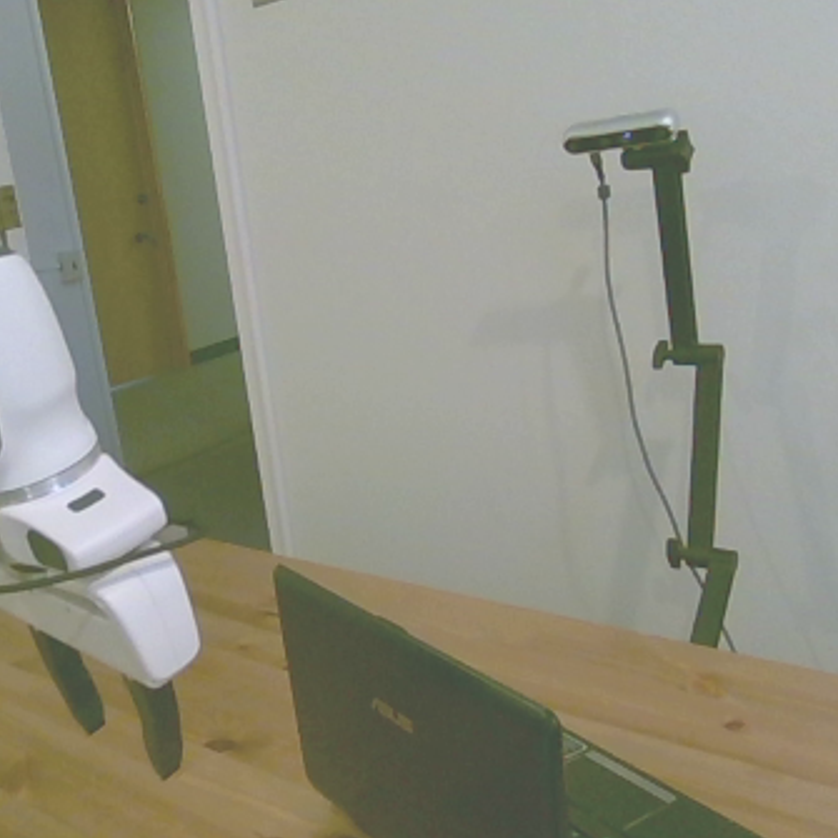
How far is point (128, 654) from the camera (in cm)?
56.9
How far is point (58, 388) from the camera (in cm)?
55.7
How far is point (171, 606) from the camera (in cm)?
56.1
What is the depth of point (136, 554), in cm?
55.9
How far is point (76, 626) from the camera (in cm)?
60.5
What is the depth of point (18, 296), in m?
0.536
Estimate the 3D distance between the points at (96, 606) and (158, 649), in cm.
5.1
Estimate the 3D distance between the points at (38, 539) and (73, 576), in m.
0.029
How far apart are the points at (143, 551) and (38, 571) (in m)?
0.074
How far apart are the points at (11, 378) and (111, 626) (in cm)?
15.3
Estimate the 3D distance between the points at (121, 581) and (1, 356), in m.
0.139
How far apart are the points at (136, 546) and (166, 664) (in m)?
0.070
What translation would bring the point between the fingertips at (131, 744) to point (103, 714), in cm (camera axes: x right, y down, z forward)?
-2.5, -1.2, 3.0
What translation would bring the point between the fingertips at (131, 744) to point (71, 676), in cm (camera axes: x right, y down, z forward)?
-4.3, -4.5, 0.7
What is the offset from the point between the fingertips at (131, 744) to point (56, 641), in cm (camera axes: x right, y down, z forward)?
-5.0, -7.1, -0.5
